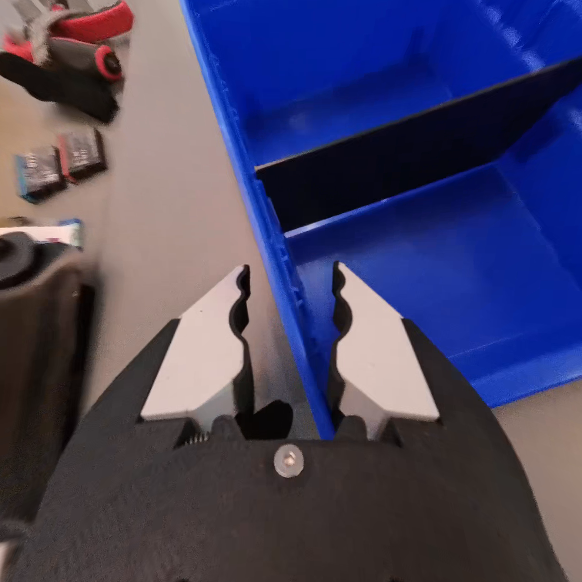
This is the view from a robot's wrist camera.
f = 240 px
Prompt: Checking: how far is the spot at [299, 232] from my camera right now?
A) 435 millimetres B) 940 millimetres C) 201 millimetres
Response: C) 201 millimetres

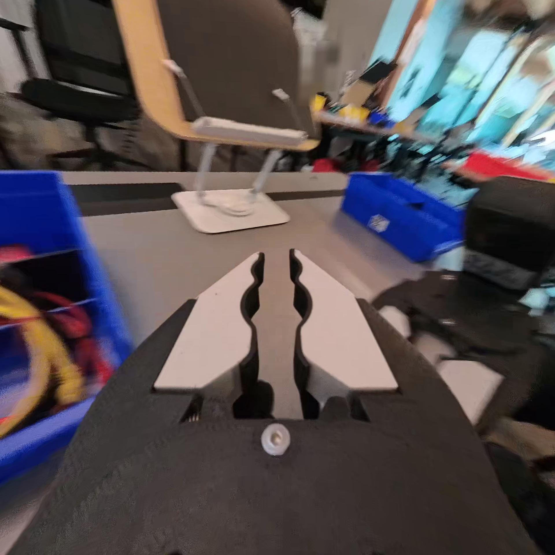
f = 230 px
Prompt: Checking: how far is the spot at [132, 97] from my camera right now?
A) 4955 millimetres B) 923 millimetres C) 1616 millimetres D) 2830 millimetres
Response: C) 1616 millimetres

